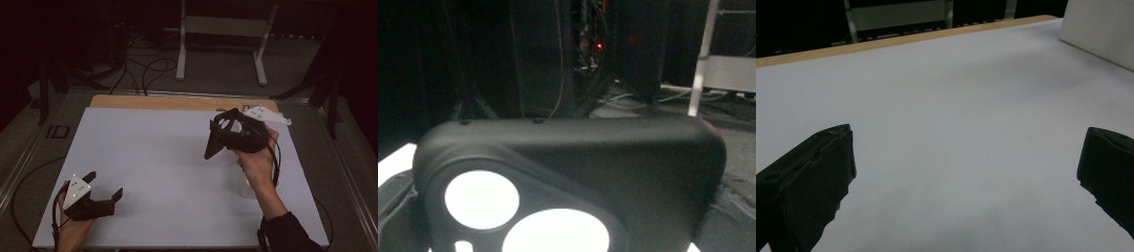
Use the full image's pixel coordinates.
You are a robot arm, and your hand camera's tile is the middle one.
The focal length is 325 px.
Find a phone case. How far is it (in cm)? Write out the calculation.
Position in the image: (572, 242)
Edges: (430, 236), (695, 230)
Apparent span = √((695 - 430)² + (236 - 230)²) = 265 px
Actual span ≈ 7.0 cm
Distance = focal length × actual span / apparent span = 325 × 7.0 / 265 = 8.6 cm
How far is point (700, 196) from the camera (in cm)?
8.2
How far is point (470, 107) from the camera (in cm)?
162.4
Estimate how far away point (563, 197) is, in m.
0.079
